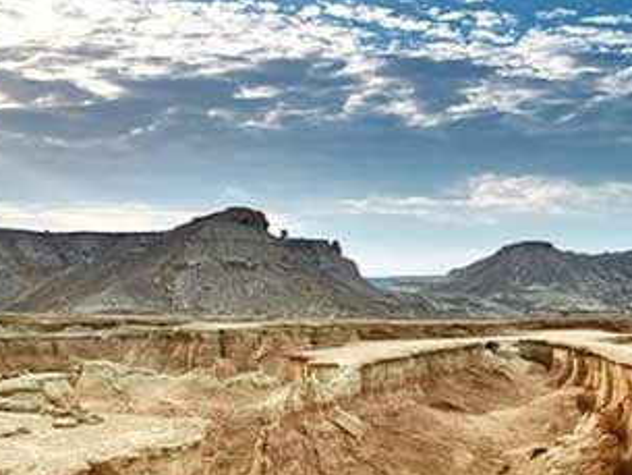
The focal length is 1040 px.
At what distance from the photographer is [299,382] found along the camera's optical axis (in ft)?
87.3

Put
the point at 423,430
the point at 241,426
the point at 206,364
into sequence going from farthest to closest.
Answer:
the point at 206,364 > the point at 423,430 > the point at 241,426

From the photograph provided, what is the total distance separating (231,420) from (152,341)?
31.5 metres

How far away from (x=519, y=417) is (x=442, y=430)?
16.4 feet

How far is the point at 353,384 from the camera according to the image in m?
28.2

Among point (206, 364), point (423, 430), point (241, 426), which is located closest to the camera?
point (241, 426)

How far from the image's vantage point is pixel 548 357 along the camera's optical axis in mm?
50818

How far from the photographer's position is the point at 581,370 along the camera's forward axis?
130ft

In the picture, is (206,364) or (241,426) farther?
(206,364)

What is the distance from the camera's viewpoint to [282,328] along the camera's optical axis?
61.4 metres

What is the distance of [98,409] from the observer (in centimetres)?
2061

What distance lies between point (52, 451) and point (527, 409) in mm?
25410

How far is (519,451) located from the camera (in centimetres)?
2829

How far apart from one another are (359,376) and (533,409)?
7.97 m

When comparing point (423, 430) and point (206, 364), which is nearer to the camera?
point (423, 430)

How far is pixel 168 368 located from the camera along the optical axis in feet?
176

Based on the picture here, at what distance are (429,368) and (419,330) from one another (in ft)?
104

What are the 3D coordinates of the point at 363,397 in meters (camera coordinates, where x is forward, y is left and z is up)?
(28.56, -1.29, -4.42)

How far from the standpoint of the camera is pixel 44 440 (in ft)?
39.7

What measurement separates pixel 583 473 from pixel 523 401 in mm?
15512

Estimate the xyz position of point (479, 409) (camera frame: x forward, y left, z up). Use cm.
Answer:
(3605, -561, -597)

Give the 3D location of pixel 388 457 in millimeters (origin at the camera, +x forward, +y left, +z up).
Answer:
(24337, -1687, -5180)
